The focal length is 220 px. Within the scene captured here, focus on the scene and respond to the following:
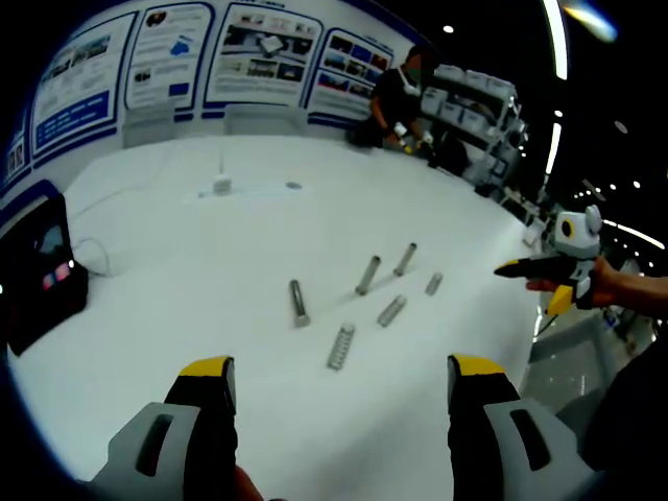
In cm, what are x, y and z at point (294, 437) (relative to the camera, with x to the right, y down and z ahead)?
(-3.5, 14.9, 13.3)

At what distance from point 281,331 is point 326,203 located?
31.4cm

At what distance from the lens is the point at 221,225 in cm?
31.3

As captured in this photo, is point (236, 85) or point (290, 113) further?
point (236, 85)

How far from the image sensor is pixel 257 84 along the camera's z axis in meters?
1.432

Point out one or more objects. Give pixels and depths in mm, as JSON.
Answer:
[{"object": "pins", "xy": [370, 276], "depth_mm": 264}]

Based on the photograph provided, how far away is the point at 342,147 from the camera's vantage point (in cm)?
100.3

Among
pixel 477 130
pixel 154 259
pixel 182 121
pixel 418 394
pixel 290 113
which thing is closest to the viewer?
pixel 418 394

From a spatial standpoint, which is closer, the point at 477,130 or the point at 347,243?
the point at 347,243

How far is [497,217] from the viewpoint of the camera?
95.3cm

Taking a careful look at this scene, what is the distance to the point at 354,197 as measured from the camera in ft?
1.724

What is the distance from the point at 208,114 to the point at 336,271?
6.501ft

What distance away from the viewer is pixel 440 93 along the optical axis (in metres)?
2.105

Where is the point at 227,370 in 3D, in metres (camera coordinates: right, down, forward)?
(-0.052, 0.054, 0.085)

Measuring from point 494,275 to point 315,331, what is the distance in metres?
0.454

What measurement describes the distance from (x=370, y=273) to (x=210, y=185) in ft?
1.252

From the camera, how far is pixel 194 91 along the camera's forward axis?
45.19 inches

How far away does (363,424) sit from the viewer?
0.511ft
